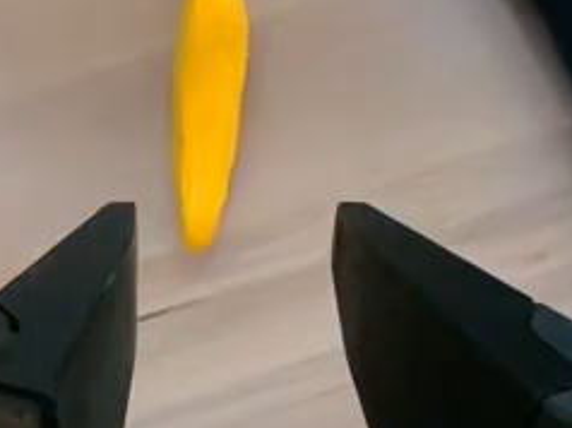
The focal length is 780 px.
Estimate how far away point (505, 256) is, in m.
0.189
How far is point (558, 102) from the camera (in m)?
0.181
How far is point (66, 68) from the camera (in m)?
0.172
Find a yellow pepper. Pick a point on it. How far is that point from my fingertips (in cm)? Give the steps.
Where the fingertips would meet: at (250, 244), depth ≈ 11.0 cm
Yellow pepper: at (212, 42), depth ≈ 16.5 cm
Forward = object depth - fingertip depth = 16.5 - 11.0 = 5.5 cm
Right of the fingertips ≈ -0.3 cm
Down from the fingertips ≈ -3.3 cm
Total distance = √(forward² + right² + down²) = √(5.5² + (-0.3)² + (-3.3)²) = 6.4 cm
